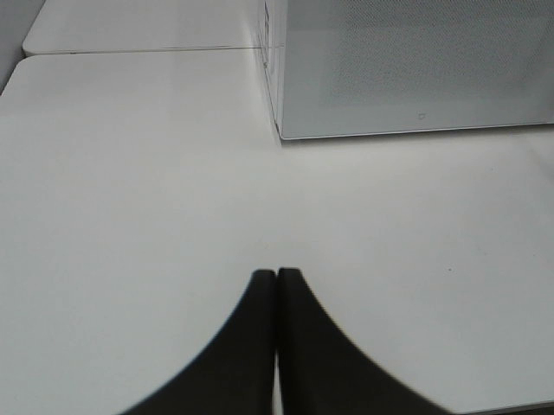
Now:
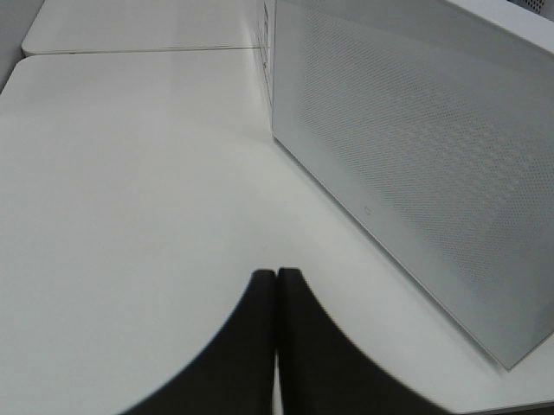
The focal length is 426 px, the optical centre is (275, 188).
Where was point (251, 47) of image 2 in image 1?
[251, 47]
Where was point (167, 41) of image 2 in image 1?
[168, 40]
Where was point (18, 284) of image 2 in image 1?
[20, 285]
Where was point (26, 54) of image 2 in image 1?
[27, 54]
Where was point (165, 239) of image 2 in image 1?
[166, 239]
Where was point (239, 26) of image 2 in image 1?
[239, 26]
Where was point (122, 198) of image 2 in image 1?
[123, 198]
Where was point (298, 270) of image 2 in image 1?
on the gripper
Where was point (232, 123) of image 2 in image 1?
[233, 123]
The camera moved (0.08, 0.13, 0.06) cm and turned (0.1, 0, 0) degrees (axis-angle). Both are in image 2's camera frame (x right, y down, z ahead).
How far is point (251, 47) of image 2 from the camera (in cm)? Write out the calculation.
In image 1: (251, 47)
Lens distortion: small
With the camera's turn undone = (251, 47) rotated by (-0.1, 0, 0) degrees = (251, 48)
Shift in y = 48 − 47 = 1 px, too small to triangulate
Estimated depth ≈ 69.4 cm
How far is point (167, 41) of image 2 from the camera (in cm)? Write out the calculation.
In image 1: (168, 40)
Lens distortion: small
With the camera's turn undone = (168, 40) rotated by (-0.1, 0, 0) degrees = (168, 41)
Shift in x = 168 − 167 = 1 px, too small to triangulate
Estimated depth ≈ 70.4 cm
